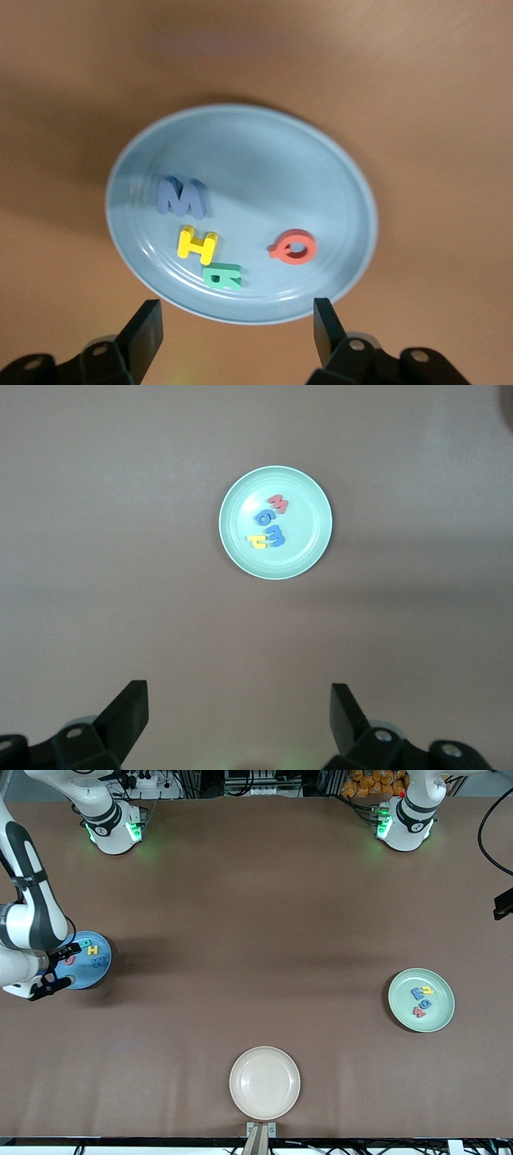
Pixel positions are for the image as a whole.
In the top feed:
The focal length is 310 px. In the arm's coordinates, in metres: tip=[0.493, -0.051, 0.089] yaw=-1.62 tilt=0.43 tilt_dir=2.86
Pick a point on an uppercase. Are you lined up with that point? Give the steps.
Uppercase: pixel (210, 248)
Where the gripper would land: (254, 212)
Offset right in the picture ≈ -0.035 m
Offset up in the picture ≈ -0.033 m
Picture right, in the arm's axes = (cos(yaw), sin(yaw)) = (cos(-1.62), sin(-1.62)) = (-0.049, -0.999)
Picture up, in the arm's axes = (-sin(yaw), cos(yaw)) = (0.999, -0.049)
Move = offset right × picture right + offset up × picture up = -0.035 × (-0.049, -0.999) + (-0.033) × (0.999, -0.049) = (-0.031, 0.037) m
New position = tip + move = (0.493, -0.051) + (-0.031, 0.037) = (0.462, -0.014) m
Distance to move = √((-0.031)² + 0.037²) = 0.048 m
Lined up (within 0.02 m)? 0.048 ≥ 0.02, so no
